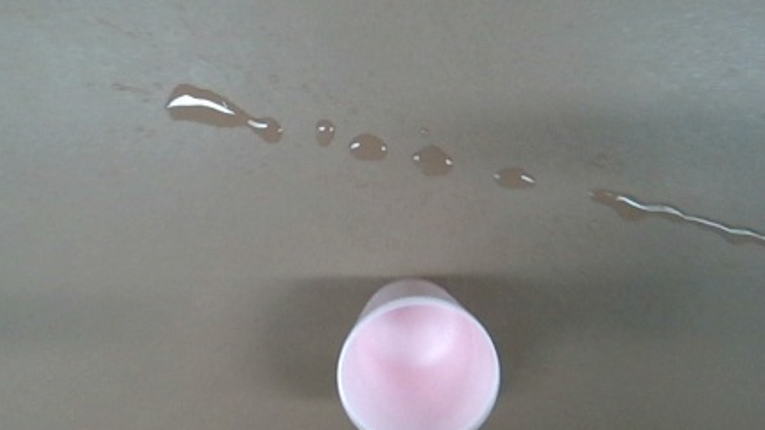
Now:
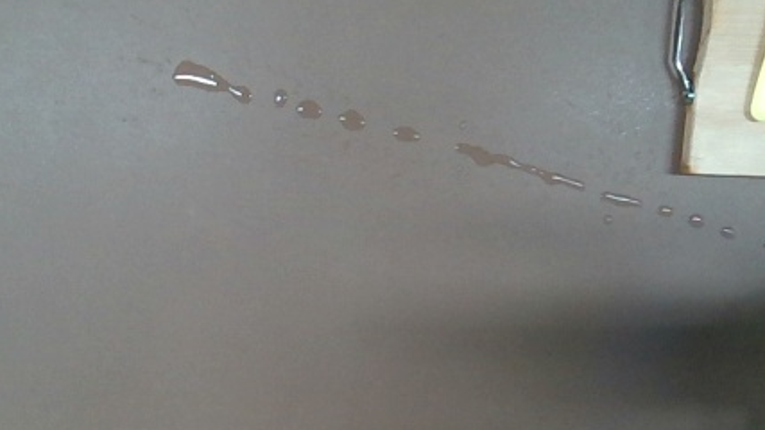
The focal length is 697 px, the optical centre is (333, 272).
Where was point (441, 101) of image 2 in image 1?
[566, 126]
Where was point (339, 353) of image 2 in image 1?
out of view
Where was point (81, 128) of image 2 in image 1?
[42, 187]
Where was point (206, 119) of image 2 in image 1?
[218, 167]
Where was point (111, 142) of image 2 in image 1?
[86, 205]
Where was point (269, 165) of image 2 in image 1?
[311, 230]
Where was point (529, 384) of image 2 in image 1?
out of view
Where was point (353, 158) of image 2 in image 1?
[434, 215]
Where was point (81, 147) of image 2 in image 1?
[44, 214]
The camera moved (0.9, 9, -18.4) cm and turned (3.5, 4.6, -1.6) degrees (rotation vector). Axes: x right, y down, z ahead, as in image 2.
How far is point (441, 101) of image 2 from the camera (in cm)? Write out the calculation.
Match in image 1: (566, 126)
Lens distortion: small
Corrected for the turn = (566, 126) rotated by (-3.5, -4.6, 1.6) degrees = (506, 178)
Parallax in y = 178 - 101 = 77 px
Pixels from centre = 178 - 272 = -94 px
Depth = (focal length · move down - pixels from centre · move ahead) / parallax = (697 · 9 - (-94) · (-18.4)) / 77 = (6273 - 1729.6) / 77 = 4543.4 / 77 = 59.0 cm
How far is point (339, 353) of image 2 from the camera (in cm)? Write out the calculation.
Match in image 1: out of view, so can't triangulate
Depth ≈ 61.4 cm
